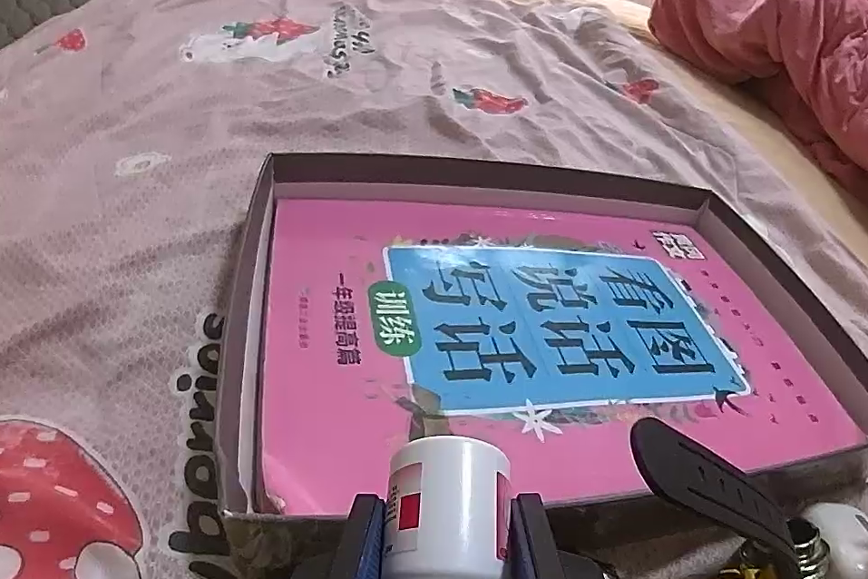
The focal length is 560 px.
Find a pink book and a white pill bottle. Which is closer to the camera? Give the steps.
Pink book: at (326, 380), depth ≈ 21.4 cm
White pill bottle: at (449, 534), depth ≈ 10.1 cm
Depths: 10.1 < 21.4
Closer: white pill bottle
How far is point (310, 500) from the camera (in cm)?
17.4
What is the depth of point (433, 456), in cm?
11.3
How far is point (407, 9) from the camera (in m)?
0.64
